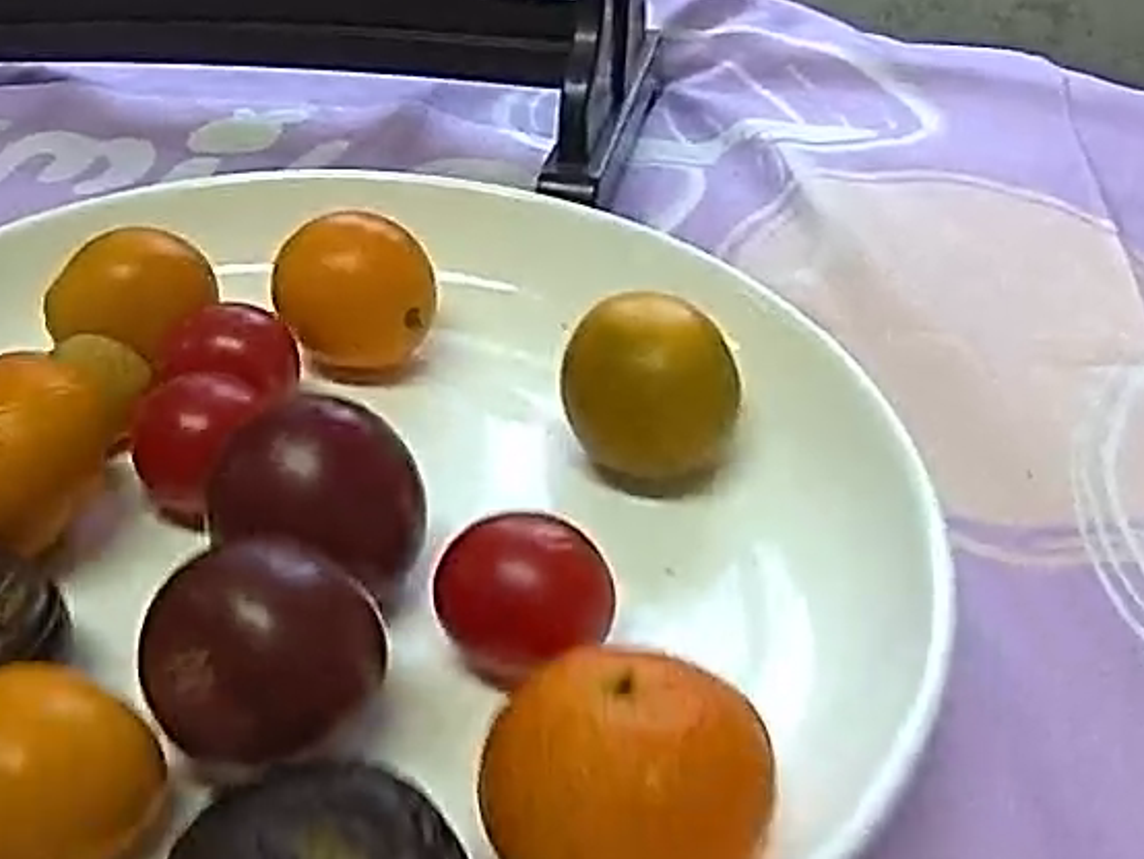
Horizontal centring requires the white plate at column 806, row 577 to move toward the left.
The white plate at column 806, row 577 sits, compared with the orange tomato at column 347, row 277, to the right in the photo.
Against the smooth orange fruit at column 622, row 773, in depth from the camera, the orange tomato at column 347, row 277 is farther.
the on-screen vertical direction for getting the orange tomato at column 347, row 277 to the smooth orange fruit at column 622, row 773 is down
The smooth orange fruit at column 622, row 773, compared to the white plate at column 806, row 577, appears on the left side in the image.
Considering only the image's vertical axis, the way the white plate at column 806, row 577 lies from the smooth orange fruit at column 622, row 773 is up.
